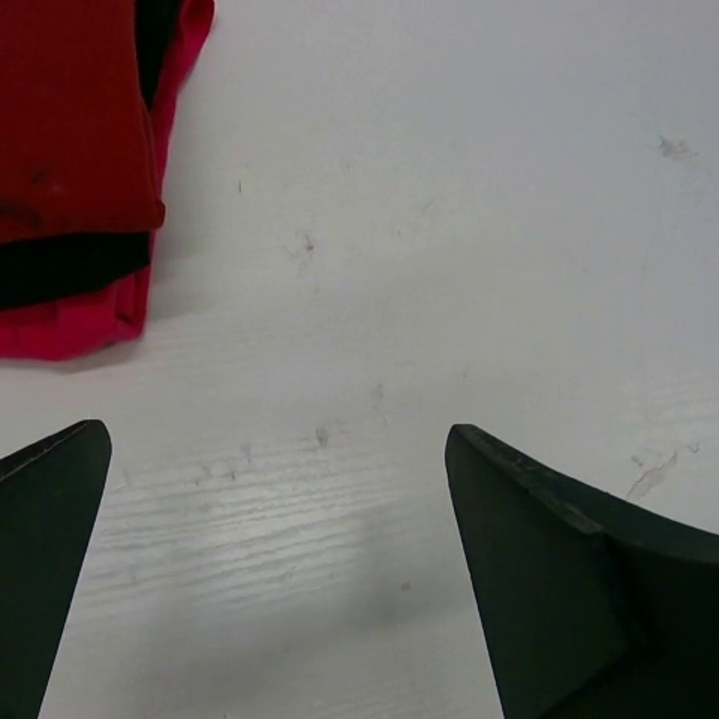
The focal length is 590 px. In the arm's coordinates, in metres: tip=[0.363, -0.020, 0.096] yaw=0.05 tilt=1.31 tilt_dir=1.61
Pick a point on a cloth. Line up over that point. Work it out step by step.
Cloth: at (66, 328)
Where the gripper would land: (274, 498)
Offset right in the picture ≈ -0.078 m
Offset up in the picture ≈ 0.056 m
Picture right, in the arm's axes = (cos(yaw), sin(yaw)) = (cos(0.05), sin(0.05)) = (0.999, 0.050)
Picture up, in the arm's axes = (-sin(yaw), cos(yaw)) = (-0.050, 0.999)
Move = offset right * picture right + offset up * picture up = -0.078 * (0.999, 0.050) + 0.056 * (-0.050, 0.999) = (-0.081, 0.052) m
Target = tip + move = (0.363, -0.020) + (-0.081, 0.052) = (0.282, 0.032) m
Distance to move = sqrt((-0.081)^2 + 0.052^2) = 0.096 m
Lined up to begin with (within 0.02 m)? 0.096 >= 0.02, so no
